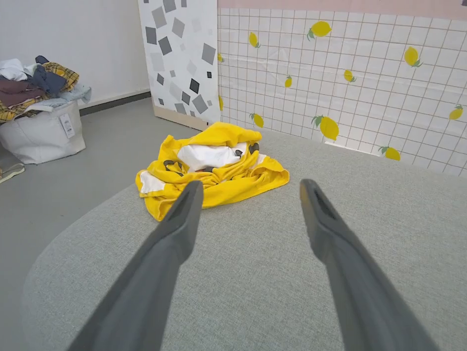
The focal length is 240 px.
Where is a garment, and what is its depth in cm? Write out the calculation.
Pixel: (250, 175)
Endpoints: (137, 187), (259, 153)
Span in pixels = √((259 - 137)² + (187 - 153)²) = 127 px
Actual span ≈ 19.6 cm
Distance from the camera = focal length × actual span / span in pixels = 240 × 19.6 / 127 = 37.0 cm
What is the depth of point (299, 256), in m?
0.260
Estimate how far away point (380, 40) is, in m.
0.764
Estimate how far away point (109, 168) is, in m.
1.090
